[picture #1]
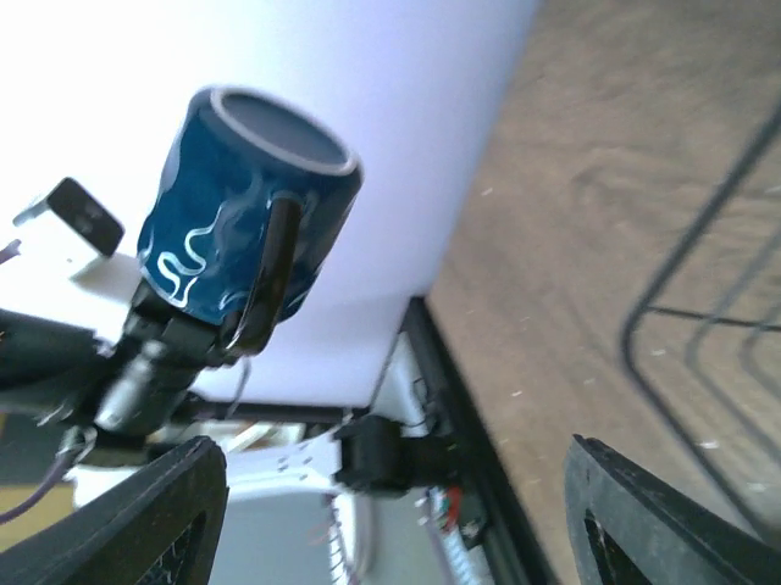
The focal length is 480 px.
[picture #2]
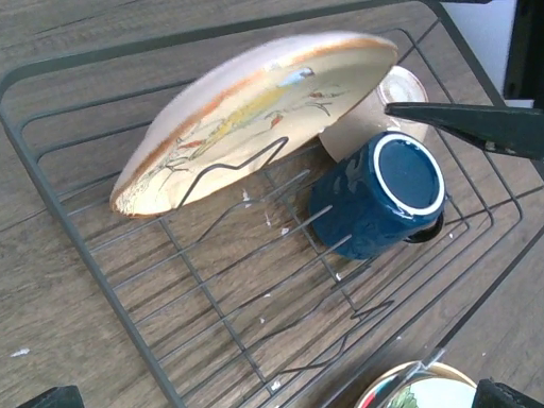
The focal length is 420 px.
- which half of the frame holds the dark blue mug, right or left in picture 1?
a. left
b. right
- a
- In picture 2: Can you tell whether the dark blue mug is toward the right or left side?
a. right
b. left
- a
